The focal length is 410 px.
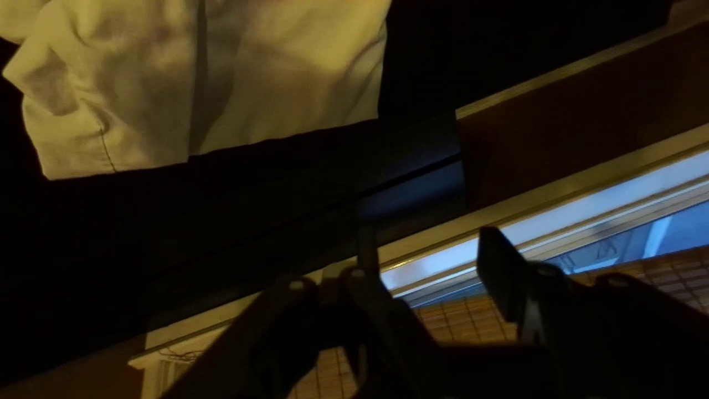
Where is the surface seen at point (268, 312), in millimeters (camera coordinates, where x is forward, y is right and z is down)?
(106, -23, 29)

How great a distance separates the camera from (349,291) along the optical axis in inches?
4.60

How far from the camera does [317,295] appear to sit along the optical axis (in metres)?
0.123

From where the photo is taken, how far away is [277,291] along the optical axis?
0.116 m

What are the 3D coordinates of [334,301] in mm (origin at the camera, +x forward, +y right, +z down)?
(120, -6, 30)

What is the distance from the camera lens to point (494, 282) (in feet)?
0.511

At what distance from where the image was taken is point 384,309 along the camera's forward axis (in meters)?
0.101

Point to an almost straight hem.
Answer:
[288, 131]

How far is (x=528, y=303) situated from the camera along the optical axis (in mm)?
124

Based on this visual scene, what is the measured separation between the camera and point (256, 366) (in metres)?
0.089

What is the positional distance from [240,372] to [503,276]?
0.324 feet

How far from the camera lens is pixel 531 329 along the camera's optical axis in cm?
11.9
